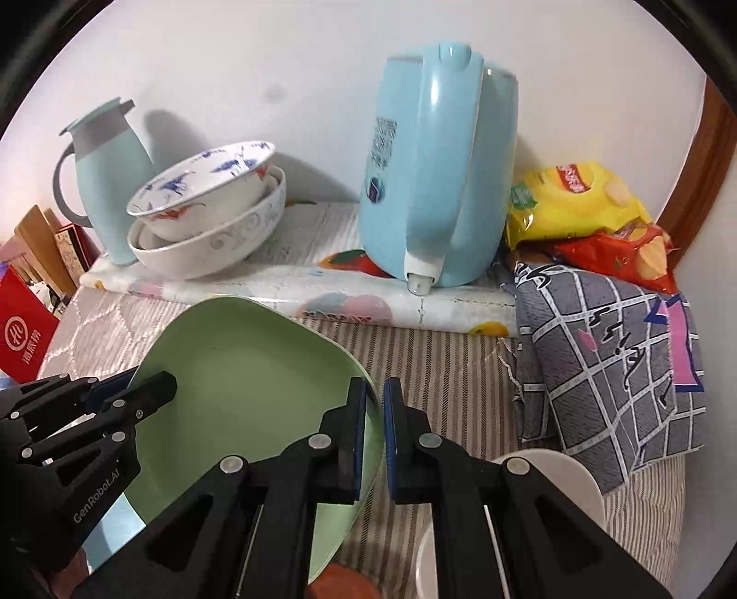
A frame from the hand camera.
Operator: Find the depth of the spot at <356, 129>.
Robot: Around 11.4 inches
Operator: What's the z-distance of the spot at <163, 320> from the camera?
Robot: Around 9.8 inches
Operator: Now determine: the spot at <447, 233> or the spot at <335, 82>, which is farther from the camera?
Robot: The spot at <335, 82>
